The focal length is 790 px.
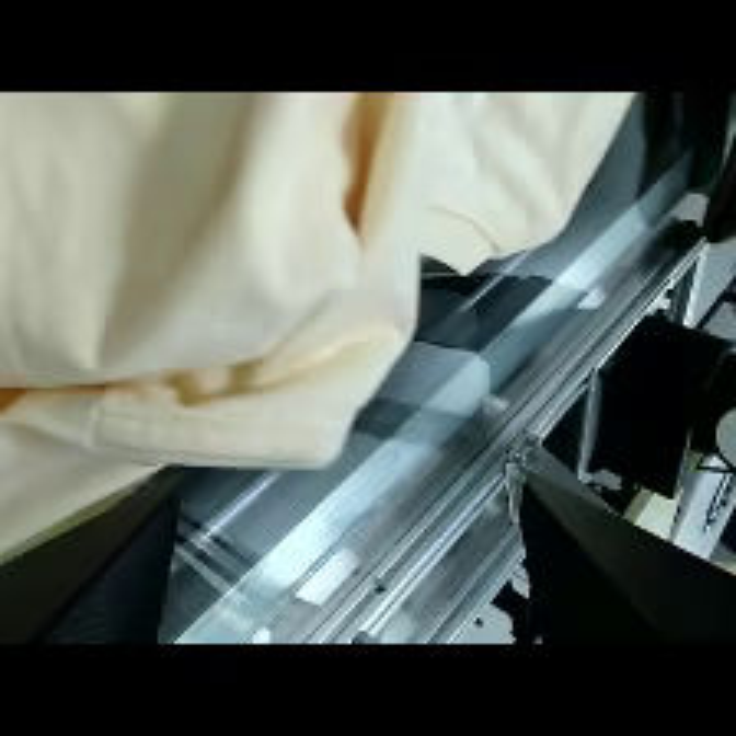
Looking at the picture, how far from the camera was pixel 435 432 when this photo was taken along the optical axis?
461mm

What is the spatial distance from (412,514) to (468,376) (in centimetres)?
9.1

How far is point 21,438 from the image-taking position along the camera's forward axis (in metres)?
0.242

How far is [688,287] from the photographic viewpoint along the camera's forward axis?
75.3 cm

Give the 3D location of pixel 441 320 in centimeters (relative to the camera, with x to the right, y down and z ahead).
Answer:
(5.7, -3.5, 45.4)

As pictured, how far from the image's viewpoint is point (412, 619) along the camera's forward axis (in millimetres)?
508

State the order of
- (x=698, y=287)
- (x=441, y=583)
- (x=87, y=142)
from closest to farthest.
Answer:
(x=87, y=142), (x=441, y=583), (x=698, y=287)

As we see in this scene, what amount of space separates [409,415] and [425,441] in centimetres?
3.0

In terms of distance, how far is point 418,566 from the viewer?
1.571 ft

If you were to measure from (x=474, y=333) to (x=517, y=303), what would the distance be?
44mm

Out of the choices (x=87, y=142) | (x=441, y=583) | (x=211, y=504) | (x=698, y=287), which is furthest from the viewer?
(x=698, y=287)

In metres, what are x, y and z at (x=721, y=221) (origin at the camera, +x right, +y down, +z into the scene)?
(0.325, -0.137, 0.679)

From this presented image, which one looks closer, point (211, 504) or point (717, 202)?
point (211, 504)

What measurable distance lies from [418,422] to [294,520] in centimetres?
10.0

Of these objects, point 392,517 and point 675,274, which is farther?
point 675,274

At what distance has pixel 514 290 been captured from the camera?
0.497 metres

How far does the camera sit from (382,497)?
17.30 inches

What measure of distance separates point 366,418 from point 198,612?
0.129 meters

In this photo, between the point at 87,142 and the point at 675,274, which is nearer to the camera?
the point at 87,142

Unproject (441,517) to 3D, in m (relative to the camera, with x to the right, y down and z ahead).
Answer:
(0.062, 0.086, 0.496)

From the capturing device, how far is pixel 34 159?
206 mm

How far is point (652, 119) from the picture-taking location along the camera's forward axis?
584 mm

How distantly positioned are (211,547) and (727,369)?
0.432m
